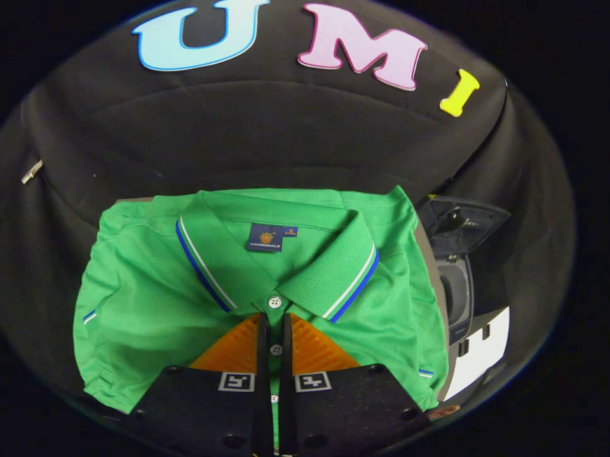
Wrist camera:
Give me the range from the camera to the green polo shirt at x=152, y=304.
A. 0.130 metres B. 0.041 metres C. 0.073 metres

A

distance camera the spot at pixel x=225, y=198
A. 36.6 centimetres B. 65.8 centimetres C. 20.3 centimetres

C

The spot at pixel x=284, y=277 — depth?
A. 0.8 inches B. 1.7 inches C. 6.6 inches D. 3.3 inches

C

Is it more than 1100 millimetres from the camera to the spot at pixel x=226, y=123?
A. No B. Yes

A

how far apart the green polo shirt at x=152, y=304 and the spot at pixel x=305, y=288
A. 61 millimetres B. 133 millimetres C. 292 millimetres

B

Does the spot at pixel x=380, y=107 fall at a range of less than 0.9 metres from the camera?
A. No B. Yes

B

